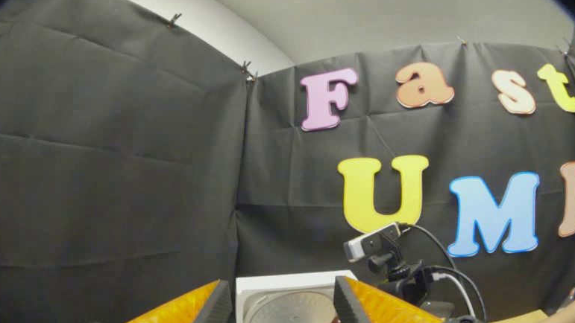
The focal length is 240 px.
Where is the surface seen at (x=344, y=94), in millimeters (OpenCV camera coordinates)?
(264, -355, 1050)

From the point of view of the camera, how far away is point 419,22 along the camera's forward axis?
1930 millimetres

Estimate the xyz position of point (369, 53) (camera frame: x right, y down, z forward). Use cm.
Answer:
(41.8, -63.1, 104.7)

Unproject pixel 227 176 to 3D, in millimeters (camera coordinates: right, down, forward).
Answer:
(-289, 82, 1124)

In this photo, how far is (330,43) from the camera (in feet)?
8.97

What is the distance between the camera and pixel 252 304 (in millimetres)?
359

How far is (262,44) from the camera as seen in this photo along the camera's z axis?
2.65m

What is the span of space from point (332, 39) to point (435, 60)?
7.254 feet

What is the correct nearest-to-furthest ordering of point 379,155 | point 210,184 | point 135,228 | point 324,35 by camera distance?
point 135,228
point 379,155
point 210,184
point 324,35

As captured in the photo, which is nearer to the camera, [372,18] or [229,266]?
[229,266]

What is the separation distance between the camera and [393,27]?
2160mm

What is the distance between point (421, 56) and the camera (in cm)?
87.7

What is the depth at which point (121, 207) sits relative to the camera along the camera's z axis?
0.66 metres

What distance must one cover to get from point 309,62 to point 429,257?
1217 millimetres

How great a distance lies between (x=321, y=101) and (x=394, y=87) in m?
0.36

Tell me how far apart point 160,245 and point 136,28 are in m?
1.08

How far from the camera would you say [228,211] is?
108.0 cm

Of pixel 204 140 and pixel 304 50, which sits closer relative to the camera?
pixel 204 140

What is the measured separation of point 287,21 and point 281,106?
2.10 m

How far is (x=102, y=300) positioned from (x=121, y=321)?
123 mm

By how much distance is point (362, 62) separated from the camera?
3.462 ft

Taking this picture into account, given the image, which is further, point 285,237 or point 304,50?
point 304,50

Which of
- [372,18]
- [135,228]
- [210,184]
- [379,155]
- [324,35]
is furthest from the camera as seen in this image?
[324,35]
